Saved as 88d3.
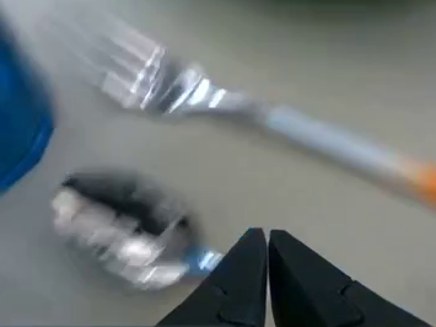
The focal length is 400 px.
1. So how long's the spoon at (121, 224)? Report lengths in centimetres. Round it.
6
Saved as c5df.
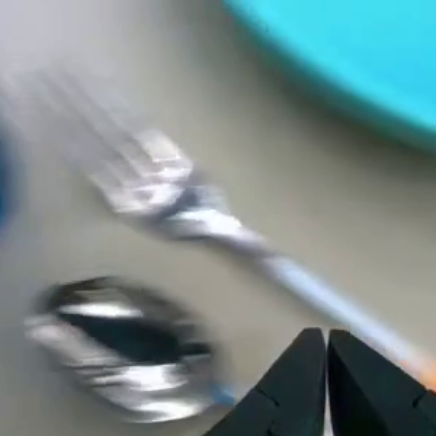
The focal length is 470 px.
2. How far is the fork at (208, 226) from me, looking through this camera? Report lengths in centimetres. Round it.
15
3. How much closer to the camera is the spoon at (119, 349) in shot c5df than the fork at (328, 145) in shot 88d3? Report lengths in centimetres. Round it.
2
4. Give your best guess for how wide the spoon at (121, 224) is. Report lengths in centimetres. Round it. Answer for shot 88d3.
3
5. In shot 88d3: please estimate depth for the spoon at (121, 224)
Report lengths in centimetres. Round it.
14
